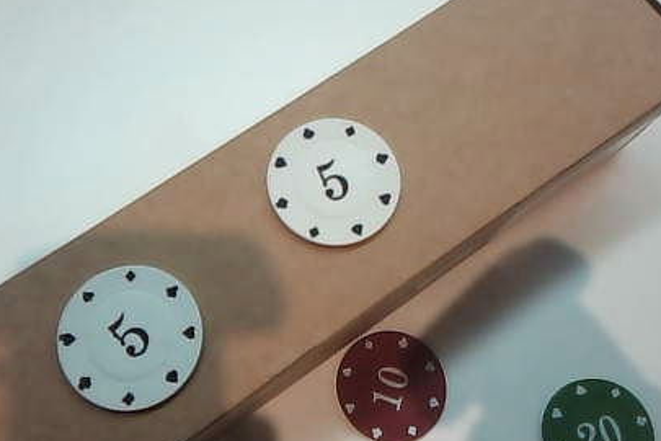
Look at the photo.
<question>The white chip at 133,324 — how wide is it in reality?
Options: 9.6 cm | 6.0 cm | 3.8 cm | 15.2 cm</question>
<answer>3.8 cm</answer>
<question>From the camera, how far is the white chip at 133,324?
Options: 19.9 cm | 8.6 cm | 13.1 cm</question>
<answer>19.9 cm</answer>
